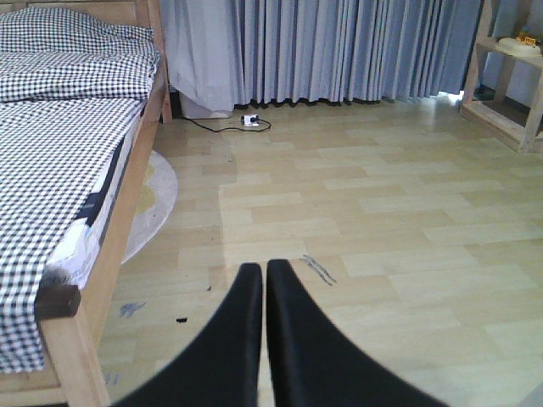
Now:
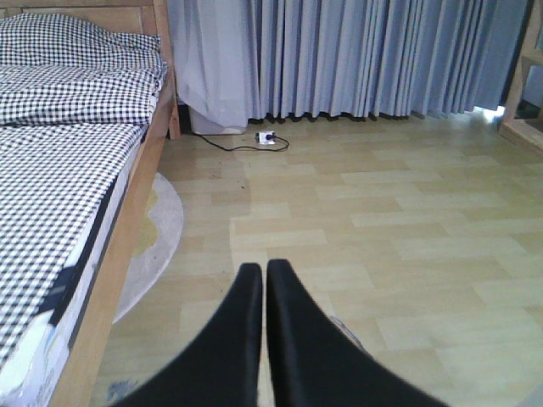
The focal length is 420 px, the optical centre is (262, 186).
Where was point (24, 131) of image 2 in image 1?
[41, 104]
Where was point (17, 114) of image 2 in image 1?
[34, 90]
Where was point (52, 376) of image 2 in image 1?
[90, 259]
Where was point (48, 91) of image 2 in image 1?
[60, 71]
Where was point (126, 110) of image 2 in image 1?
[128, 87]
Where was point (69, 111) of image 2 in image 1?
[79, 87]
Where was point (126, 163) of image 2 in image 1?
[131, 128]
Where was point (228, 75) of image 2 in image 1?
[215, 64]
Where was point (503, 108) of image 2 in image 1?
[463, 92]
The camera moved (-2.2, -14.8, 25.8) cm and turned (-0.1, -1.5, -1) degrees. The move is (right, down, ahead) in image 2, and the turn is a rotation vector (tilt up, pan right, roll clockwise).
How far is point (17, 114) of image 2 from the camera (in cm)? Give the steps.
Match in image 1: (34, 90)
Lens distortion: small
Corrected for the turn = (34, 90) rotated by (0.1, 1.5, 1) degrees = (50, 87)
Parallax in x = 50 − 17 = 33 px
Pixels from centre = 50 − 262 = -212 px
Depth = (focal length × move right − pixels from centre × move ahead) / parallax = (420 × (-2.2) − (-212) × 25.8) / 33 = (-924 − (-5469.6)) / 33 = 4545.6 / 33 = 137.7 cm
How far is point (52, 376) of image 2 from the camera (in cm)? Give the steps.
Match in image 1: (90, 259)
Lens distortion: small
Corrected for the turn = (90, 259) rotated by (0.1, 1.5, 1) degrees = (102, 255)
Parallax in y = 255 − 376 = -121 px
Pixels from centre = 255 − 186 = 69 px
Depth = (focal length × move down − pixels from centre × move ahead) / parallax = (420 × (-14.8) − 69 × 25.8) / (-121) = (-6216 − 1780.2) / (-121) = -7996.2 / (-121) = 66.1 cm
